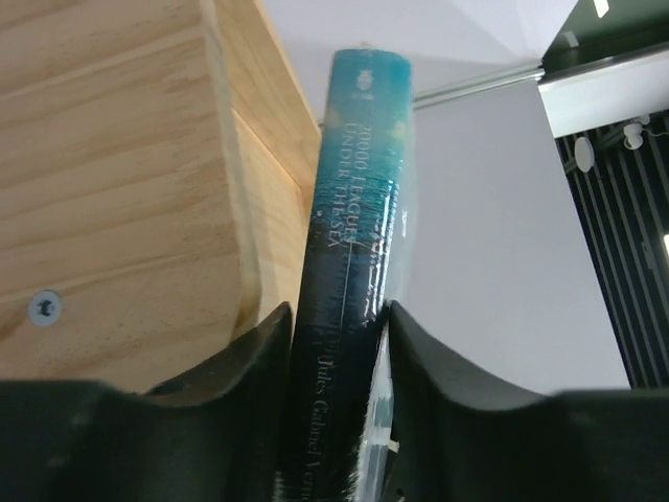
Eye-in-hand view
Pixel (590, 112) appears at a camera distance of 1.556 m.
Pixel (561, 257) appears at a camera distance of 0.879 m.
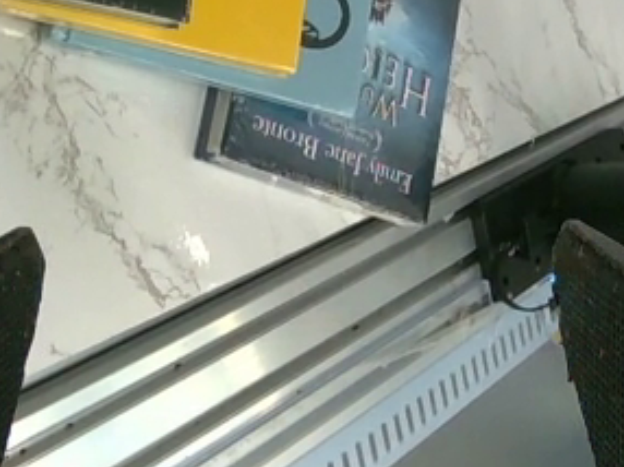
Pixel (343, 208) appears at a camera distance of 0.473 m.
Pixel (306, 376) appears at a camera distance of 0.454 m.
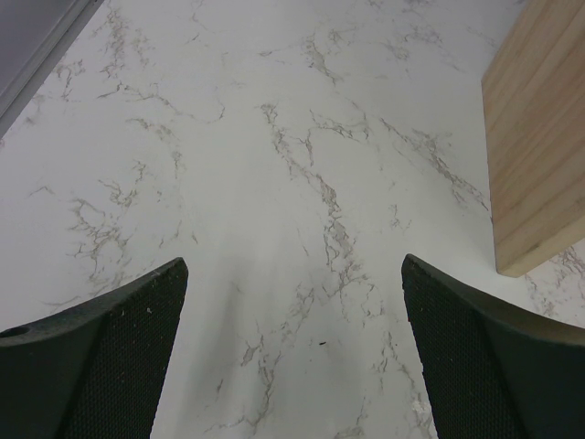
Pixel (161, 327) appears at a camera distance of 0.122 m.
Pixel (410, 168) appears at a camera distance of 0.275 m.
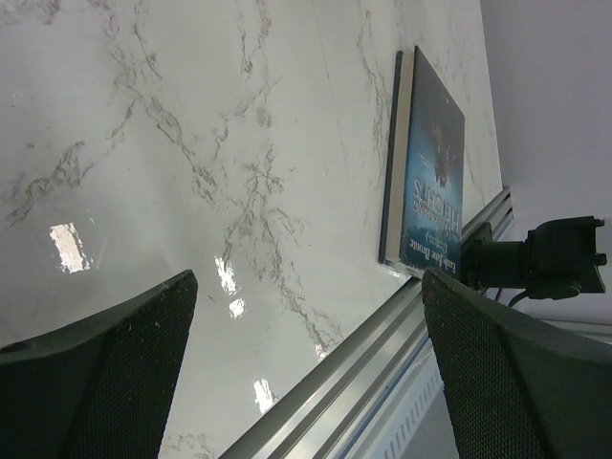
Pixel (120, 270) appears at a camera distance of 0.158 m.
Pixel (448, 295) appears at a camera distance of 0.120 m.
